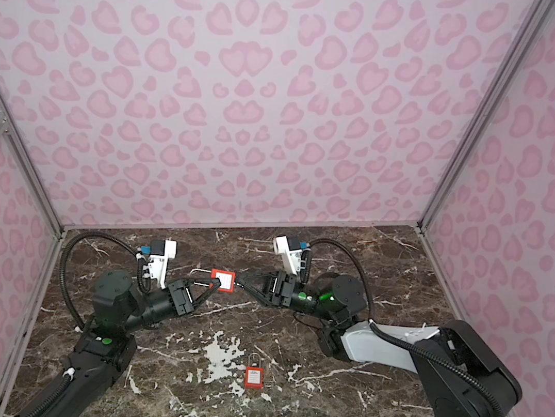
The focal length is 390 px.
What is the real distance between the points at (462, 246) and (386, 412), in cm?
55.0
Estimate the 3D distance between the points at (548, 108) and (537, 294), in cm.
39.5
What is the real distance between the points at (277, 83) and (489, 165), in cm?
58.1
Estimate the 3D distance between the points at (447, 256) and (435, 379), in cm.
80.5
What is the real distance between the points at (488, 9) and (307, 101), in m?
0.398
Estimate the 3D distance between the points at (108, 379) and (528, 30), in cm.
107.2
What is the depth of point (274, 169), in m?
1.114
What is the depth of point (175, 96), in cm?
95.0
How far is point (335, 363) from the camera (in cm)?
93.7
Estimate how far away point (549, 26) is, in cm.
79.3
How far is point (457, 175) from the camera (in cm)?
108.9
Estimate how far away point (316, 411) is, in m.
0.863
